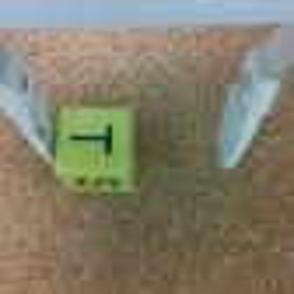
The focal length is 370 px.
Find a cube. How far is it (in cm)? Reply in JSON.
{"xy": [96, 148], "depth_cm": 17.1}
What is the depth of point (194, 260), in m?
0.18
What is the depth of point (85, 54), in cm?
22.8
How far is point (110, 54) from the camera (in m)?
0.23
